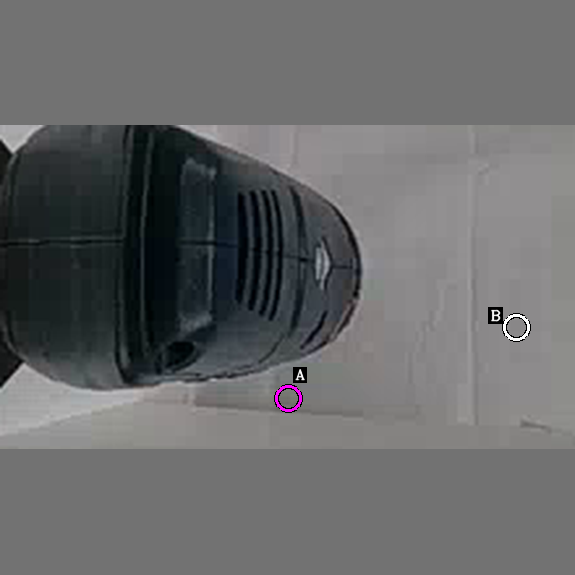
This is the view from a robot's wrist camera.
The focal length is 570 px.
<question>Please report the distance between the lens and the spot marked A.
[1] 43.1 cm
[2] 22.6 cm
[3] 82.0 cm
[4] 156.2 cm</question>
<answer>[3]</answer>
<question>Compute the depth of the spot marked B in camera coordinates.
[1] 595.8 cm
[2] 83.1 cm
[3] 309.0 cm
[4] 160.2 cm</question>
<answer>[2]</answer>
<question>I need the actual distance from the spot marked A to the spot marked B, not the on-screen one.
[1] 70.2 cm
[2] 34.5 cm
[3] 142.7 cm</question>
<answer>[2]</answer>
